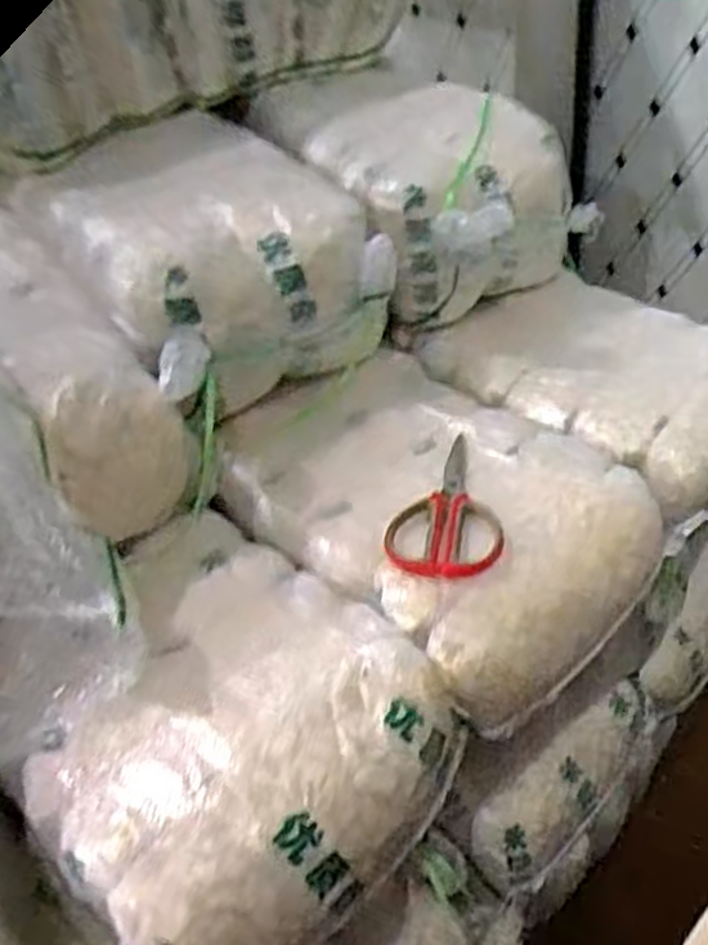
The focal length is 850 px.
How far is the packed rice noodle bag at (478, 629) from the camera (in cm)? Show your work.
Edges: (269, 394), (583, 666)
True size ≈ 39.6 cm
Size in pixels = √((583 − 269)² + (666 − 394)²) = 415 px
Distance from the camera = focal length × true size / size in pixels = 850 × 39.6 / 415 = 81.1 cm
